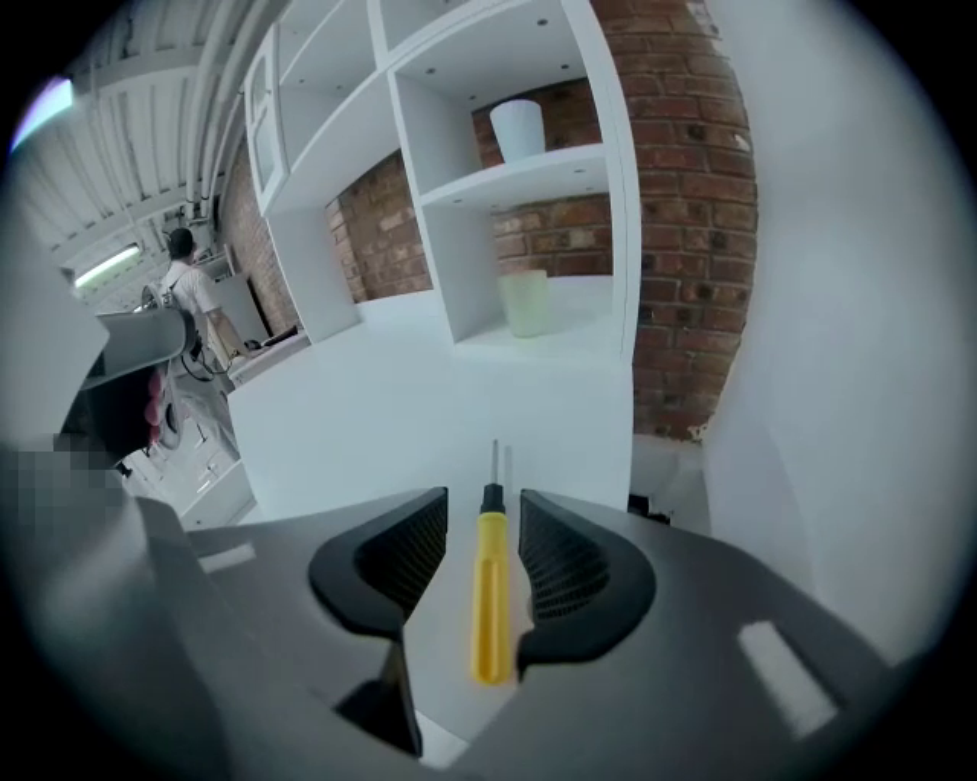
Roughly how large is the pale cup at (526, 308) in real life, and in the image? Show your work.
Actual size ≈ 10.4 cm
Edges: (521, 272), (531, 337)
Size in pixels = √((531 - 521)² + (337 - 272)²) = 66 px
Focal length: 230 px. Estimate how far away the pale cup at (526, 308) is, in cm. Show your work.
Distance = focal length × actual size / size in pixels = 230 × 10.4 / 66 = 36.2 cm
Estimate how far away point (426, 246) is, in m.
0.329
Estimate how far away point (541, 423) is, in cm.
22.4
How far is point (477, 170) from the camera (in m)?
0.388
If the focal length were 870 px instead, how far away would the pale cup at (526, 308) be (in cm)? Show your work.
Distance = focal length × actual size / size in pixels = 870 × 10.4 / 66 = 137.1 cm
